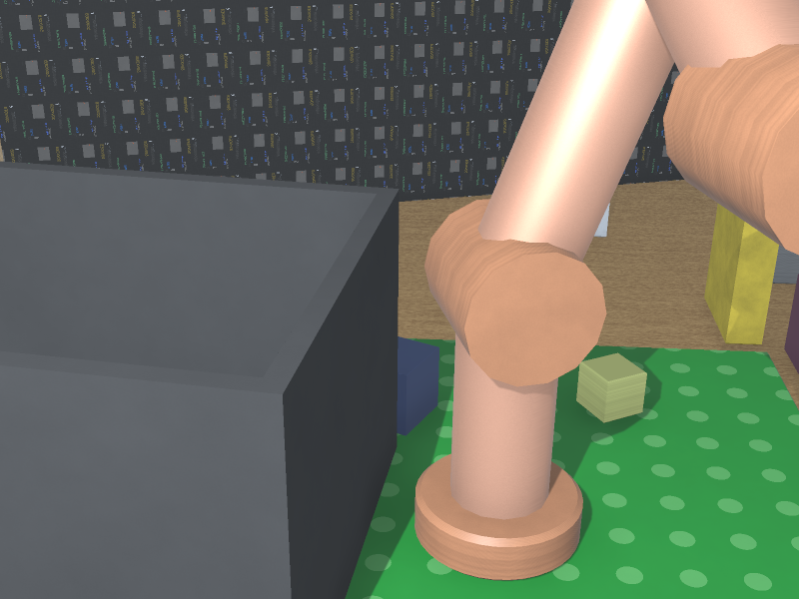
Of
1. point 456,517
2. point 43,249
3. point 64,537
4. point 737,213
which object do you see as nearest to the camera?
point 737,213

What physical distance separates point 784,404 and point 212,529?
1.898 feet

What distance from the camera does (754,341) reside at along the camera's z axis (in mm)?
3048

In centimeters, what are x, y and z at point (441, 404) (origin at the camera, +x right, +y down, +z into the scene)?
(3.7, 9.1, 91.5)

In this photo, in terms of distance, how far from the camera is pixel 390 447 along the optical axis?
820 millimetres

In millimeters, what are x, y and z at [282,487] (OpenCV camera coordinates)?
(-57, 92, 516)

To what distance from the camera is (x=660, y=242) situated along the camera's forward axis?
3.77 metres

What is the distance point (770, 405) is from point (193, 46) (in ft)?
10.25

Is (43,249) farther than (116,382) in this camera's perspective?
Yes

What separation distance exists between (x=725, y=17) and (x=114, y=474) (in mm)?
378

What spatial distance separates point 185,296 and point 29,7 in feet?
10.03

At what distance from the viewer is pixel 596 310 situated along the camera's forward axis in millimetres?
641

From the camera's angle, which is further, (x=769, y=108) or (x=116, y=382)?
(x=116, y=382)

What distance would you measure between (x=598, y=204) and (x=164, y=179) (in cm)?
32.8

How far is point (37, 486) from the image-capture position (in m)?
0.55

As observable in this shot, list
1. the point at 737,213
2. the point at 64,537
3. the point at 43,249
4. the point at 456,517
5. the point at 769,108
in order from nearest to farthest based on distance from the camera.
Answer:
the point at 769,108 → the point at 737,213 → the point at 64,537 → the point at 456,517 → the point at 43,249

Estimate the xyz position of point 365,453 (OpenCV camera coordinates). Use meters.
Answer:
(-0.023, 0.105, 0.717)

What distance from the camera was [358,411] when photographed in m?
0.68

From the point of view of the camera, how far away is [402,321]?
10.402 feet

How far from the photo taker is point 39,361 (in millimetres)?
520

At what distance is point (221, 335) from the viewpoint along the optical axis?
82.5 centimetres

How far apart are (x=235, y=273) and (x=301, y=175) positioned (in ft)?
10.60

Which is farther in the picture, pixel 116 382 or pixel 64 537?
pixel 64 537
